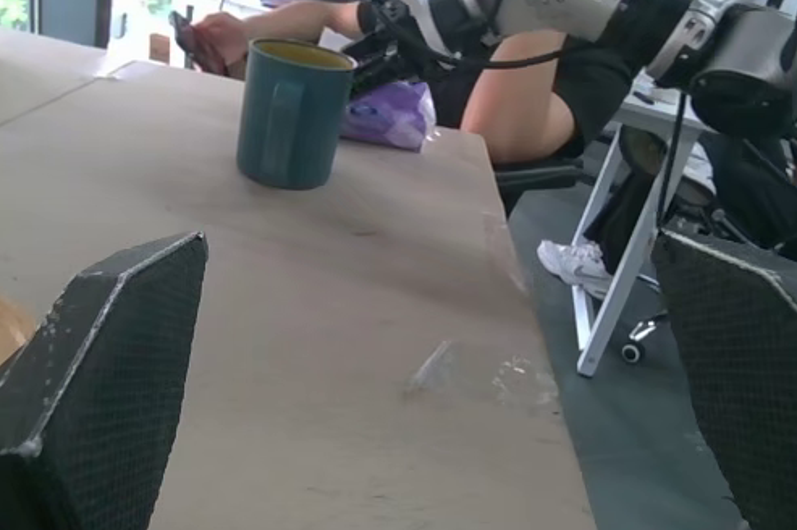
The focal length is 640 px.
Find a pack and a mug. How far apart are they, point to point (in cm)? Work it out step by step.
Pack: at (398, 115), depth ≈ 58.9 cm
Mug: at (291, 112), depth ≈ 42.8 cm
Gap in the image plane ≈ 8.1 cm
Depth gap = 58.9 − 42.8 = 16.1 cm
Straight-line distance = √(gap in the image plane² + depth gap²) = √(8.1² + 16.1²) = 18.0 cm
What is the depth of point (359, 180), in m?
0.507
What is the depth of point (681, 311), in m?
0.089
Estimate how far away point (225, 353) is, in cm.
28.5
